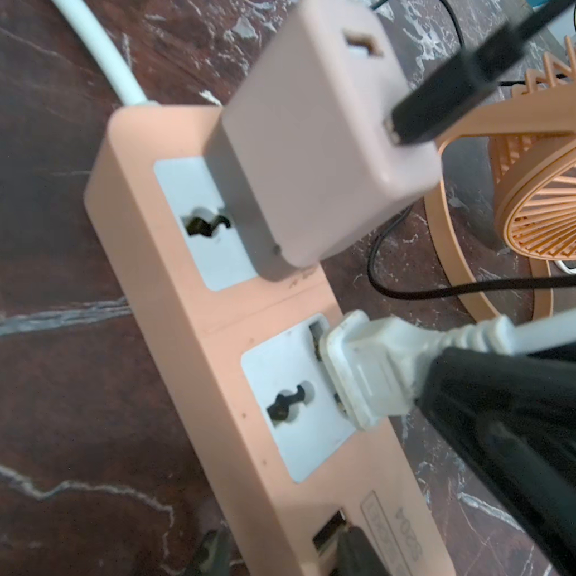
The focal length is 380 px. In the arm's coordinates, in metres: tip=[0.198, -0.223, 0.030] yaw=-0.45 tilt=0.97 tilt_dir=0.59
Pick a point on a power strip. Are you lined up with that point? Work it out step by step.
Power strip: at (302, 475)
Going straight down, the gripper lands at: (280, 542)
Error right in the image: about 0.002 m
Error up in the image: about 0.015 m
Image right, in the arm's axes = (cos(yaw), sin(yaw)) = (cos(-0.45), sin(-0.45)) = (0.900, -0.435)
Image up, in the arm's axes = (-sin(yaw), cos(yaw)) = (0.435, 0.900)
Move = error right * image right + error up * image up = 0.002 * (0.900, -0.435) + 0.015 * (0.435, 0.900) = (0.008, 0.013) m
Goal = tip + move = (0.198, -0.223) + (0.008, 0.013) = (0.206, -0.210) m
Distance to move = sqrt(0.008^2 + 0.013^2) = 0.015 m
Lined up (within 0.02 m)? 0.015 < 0.02, so yes
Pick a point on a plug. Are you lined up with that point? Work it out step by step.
Plug: at (313, 175)
Going straight down, the gripper lands at: (280, 542)
Error right in the image: about -0.019 m, after correcting for the viewing angle (in raw pixels, the point is right of the landing spot)
Error up in the image: about 0.072 m
Image right, in the arm's axes = (cos(yaw), sin(yaw)) = (cos(-0.45), sin(-0.45)) = (0.900, -0.435)
Image up, in the arm's axes = (-sin(yaw), cos(yaw)) = (0.435, 0.900)
Move = error right * image right + error up * image up = -0.019 * (0.900, -0.435) + 0.072 * (0.435, 0.900) = (0.014, 0.073) m
Goal = tip + move = (0.198, -0.223) + (0.014, 0.073) = (0.212, -0.150) m
Distance to move = sqrt(0.014^2 + 0.073^2) = 0.074 m
Lined up (within 0.02 m)? 0.074 >= 0.02, so no
